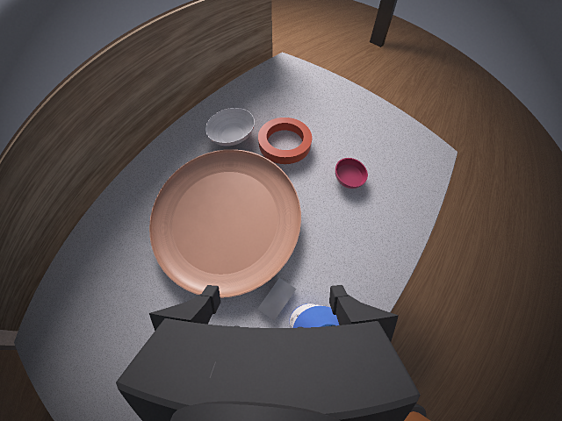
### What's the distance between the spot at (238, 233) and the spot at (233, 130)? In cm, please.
24

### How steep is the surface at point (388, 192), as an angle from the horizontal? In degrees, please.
0

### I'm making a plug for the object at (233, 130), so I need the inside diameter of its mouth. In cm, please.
10

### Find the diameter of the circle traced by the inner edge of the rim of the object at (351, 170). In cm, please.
6

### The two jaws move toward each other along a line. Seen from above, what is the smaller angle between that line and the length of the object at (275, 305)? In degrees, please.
55

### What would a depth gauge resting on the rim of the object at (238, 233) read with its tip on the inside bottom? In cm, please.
2

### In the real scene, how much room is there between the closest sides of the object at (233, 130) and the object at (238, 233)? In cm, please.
1

